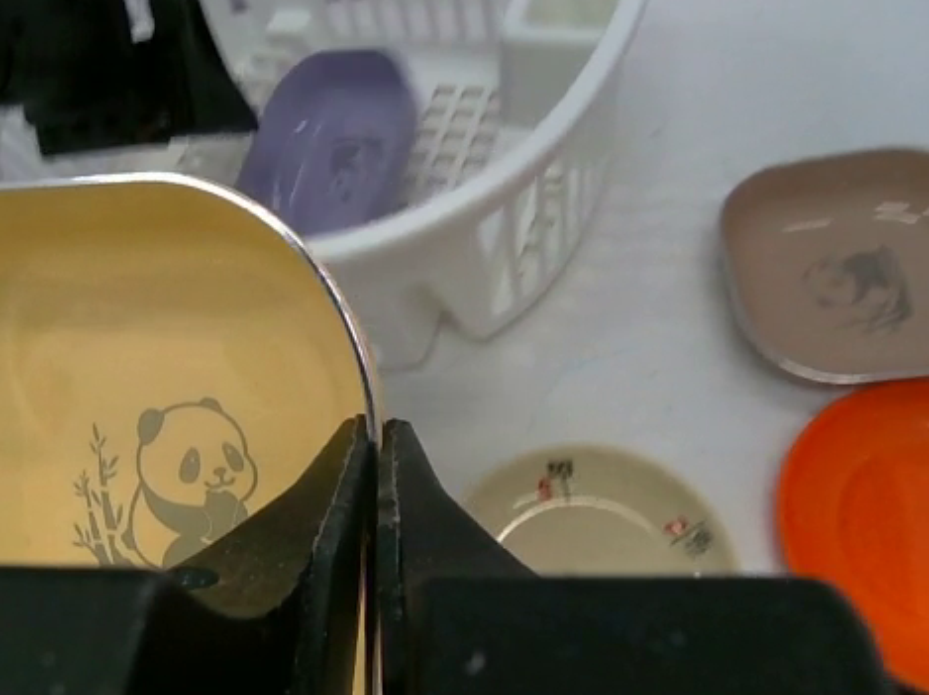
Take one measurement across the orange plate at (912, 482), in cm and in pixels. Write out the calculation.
Actual span ≈ 14.3 cm
Edge pixels: (910, 383), (910, 682)
Span in pixels = 682 − 383 = 299 px
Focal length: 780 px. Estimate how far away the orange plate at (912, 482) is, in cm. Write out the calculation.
Depth = focal length × actual span ÷ span in pixels = 780 × 14.3 ÷ 299 = 37.3 cm
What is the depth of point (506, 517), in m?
0.41
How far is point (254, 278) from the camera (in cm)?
17.6
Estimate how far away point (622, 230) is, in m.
0.49
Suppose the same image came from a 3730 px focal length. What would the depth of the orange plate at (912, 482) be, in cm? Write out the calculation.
Depth = focal length × actual span ÷ span in pixels = 3730 × 14.3 ÷ 299 = 178.4 cm
